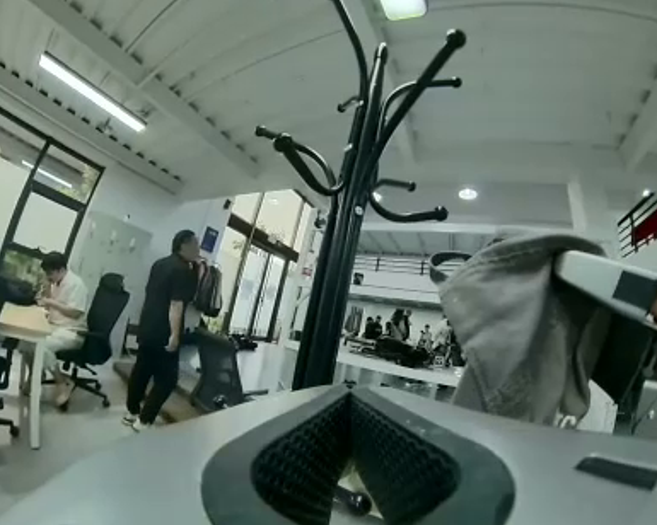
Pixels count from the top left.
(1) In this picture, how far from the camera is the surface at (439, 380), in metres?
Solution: I'd estimate 1.166 metres.
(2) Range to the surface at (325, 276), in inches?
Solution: The depth is 12.3 inches.
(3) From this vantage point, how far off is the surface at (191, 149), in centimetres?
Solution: Approximately 278.3 centimetres.
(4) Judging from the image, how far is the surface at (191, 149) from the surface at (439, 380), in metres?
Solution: I get 3.376 metres.
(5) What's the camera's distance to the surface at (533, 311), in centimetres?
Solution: Somewhere near 15.0 centimetres.
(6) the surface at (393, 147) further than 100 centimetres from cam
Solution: yes
